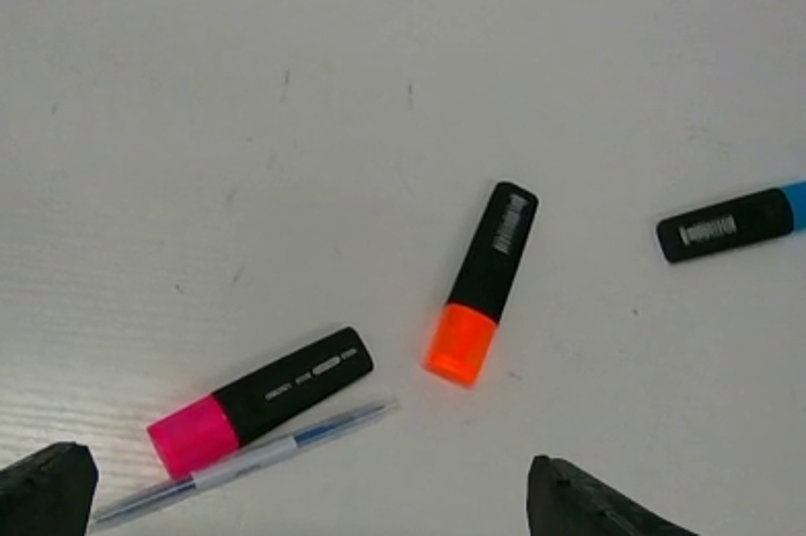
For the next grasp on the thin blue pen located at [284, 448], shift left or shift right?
left

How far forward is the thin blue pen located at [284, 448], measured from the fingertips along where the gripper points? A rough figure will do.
0.13m

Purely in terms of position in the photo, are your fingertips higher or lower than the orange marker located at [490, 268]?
lower

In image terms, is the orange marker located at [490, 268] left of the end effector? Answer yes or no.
no

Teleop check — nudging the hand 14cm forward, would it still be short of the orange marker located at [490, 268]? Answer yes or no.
yes

